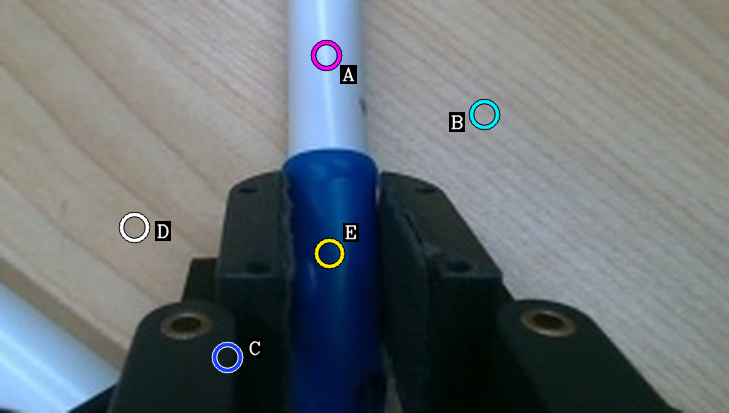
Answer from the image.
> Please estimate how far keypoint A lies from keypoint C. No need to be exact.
53mm.
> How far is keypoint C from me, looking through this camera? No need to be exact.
61mm.
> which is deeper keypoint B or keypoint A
Keypoint B.
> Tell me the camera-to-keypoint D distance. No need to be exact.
111mm.
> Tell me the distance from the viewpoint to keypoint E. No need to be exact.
88mm.
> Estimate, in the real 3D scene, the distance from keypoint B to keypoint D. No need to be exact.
73mm.
